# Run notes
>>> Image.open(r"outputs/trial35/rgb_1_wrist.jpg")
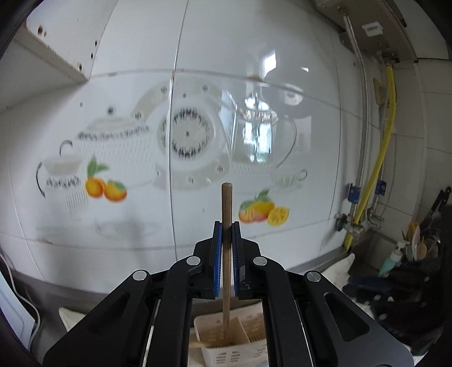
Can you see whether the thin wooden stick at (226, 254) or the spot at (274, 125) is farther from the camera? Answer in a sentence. Given the thin wooden stick at (226, 254) and the spot at (274, 125), the farther one from the lens is the spot at (274, 125).
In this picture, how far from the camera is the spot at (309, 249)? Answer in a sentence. Seen from the camera, the spot at (309, 249) lies at a depth of 351 mm.
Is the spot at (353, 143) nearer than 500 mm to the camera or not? Yes.
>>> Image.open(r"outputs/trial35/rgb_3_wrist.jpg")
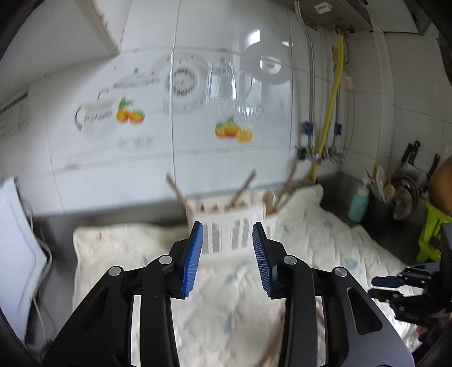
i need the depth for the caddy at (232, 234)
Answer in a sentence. The distance from the camera to the caddy at (232, 234) is 330 mm.
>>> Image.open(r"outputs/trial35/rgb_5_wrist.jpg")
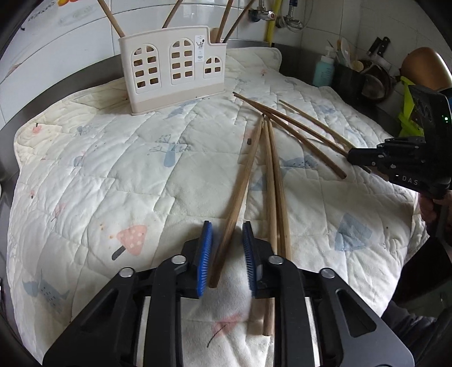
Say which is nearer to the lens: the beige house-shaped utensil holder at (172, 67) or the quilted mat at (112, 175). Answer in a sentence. Of the beige house-shaped utensil holder at (172, 67) and the quilted mat at (112, 175), the camera is closer to the quilted mat.
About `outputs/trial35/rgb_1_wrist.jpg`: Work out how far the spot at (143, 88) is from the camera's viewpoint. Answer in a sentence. Relative to the camera, the spot at (143, 88) sits at a depth of 179 mm.
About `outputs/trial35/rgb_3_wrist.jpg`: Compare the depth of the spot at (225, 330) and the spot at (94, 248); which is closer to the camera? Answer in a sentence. Of the spot at (94, 248) and the spot at (225, 330), the one nearer the lens is the spot at (225, 330).
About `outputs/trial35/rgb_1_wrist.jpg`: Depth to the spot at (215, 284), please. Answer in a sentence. The z-distance from the camera to the spot at (215, 284) is 68 mm.
